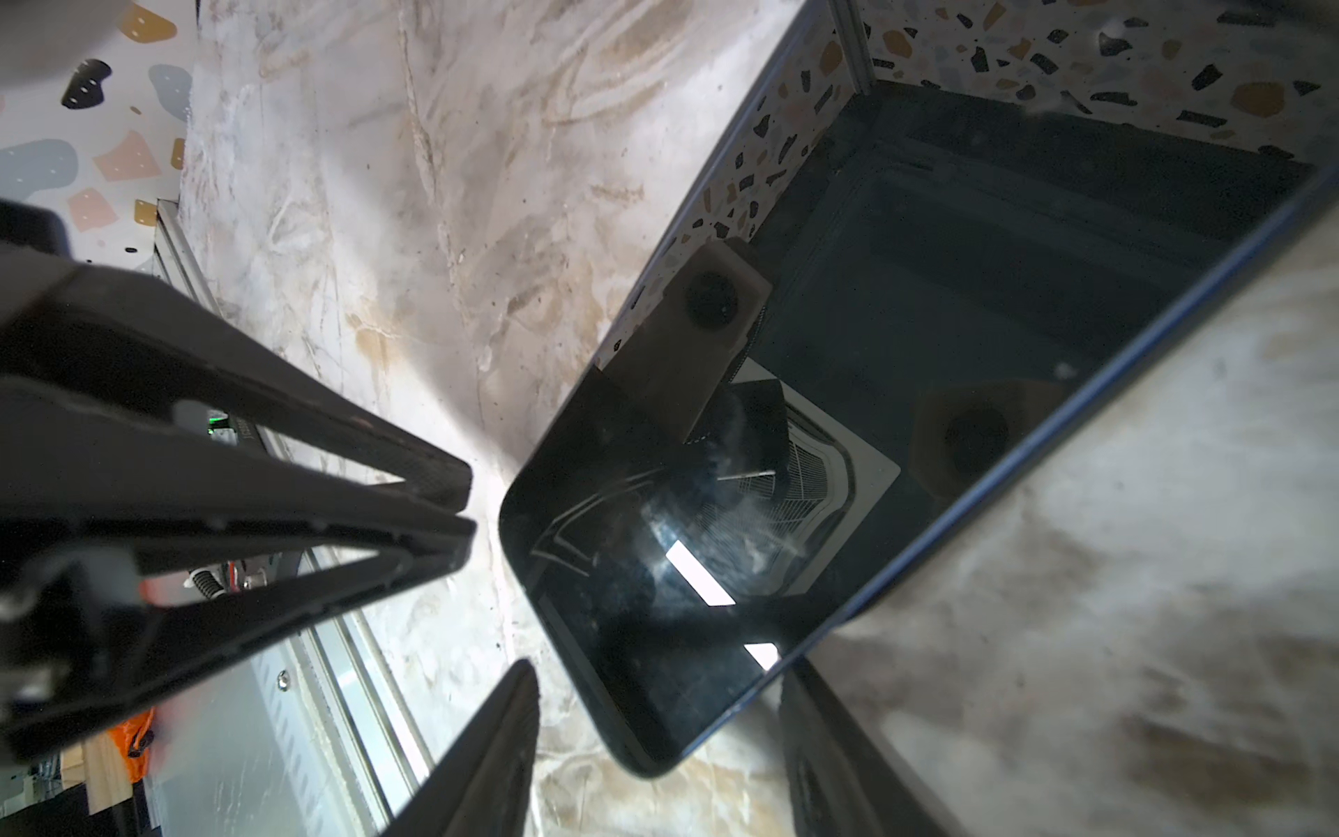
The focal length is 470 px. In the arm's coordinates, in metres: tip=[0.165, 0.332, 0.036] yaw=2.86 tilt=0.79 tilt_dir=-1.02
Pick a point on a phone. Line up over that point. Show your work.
Phone: pixel (946, 201)
Where the gripper would land: (655, 682)
Offset right in the picture ≈ 0.051 m
Offset up in the picture ≈ 0.082 m
Picture right, in the arm's axes = (cos(yaw), sin(yaw)) = (cos(2.86), sin(2.86)) = (-0.961, 0.278)
Picture up, in the arm's axes = (-sin(yaw), cos(yaw)) = (-0.278, -0.961)
Move = offset right × picture right + offset up × picture up = 0.051 × (-0.961, 0.278) + 0.082 × (-0.278, -0.961) = (-0.072, -0.065) m
Goal = tip + move = (0.165, 0.332) + (-0.072, -0.065) = (0.093, 0.267) m
Distance to move = √((-0.072)² + (-0.065)²) = 0.097 m
Lined up to begin with (within 0.02 m)? 0.097 ≥ 0.02, so no
